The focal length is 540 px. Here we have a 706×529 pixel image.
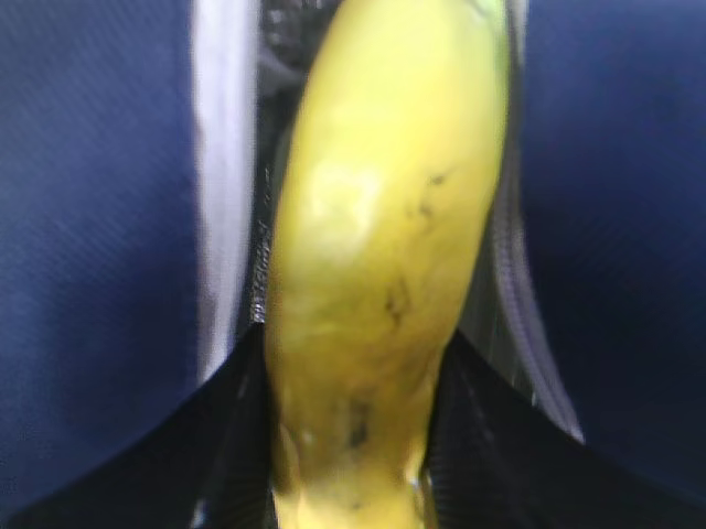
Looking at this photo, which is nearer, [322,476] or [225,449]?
[225,449]

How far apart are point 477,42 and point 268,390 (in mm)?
70

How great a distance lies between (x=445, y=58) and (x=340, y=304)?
4.0 cm

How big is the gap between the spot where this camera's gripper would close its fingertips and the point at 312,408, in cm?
2.9

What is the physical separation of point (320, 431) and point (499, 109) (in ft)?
0.20

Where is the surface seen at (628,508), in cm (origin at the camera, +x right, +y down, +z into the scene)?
(2.9, 2.8, 5.8)

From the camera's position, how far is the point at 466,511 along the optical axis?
3.36 inches

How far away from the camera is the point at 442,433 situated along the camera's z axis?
0.10 metres

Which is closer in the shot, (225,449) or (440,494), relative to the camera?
(225,449)

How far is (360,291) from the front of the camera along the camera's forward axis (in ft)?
0.28

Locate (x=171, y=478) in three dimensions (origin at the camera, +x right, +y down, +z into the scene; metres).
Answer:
(-0.022, 0.028, 0.065)

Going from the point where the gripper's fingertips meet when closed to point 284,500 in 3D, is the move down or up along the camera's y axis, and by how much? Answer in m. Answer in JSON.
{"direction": "down", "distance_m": 0.023}

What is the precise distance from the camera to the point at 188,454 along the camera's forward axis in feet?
0.23

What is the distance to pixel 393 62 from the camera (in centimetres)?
7.9

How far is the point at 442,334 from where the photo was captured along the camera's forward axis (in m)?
0.09

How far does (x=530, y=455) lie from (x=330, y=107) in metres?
0.06

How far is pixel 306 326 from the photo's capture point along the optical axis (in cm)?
8.8

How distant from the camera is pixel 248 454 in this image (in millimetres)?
89

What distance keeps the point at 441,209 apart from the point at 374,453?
0.04 meters

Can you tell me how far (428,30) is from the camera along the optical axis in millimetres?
78

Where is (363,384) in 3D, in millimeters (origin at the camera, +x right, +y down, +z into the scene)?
(1, 23, 91)

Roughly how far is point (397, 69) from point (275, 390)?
6.0cm

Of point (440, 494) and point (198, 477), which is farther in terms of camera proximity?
point (440, 494)

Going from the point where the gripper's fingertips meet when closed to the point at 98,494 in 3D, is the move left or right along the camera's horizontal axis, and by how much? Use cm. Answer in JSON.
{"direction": "left", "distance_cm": 2.8}

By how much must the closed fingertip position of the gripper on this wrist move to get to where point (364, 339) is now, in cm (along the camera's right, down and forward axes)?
(0.3, -1.0, -3.3)
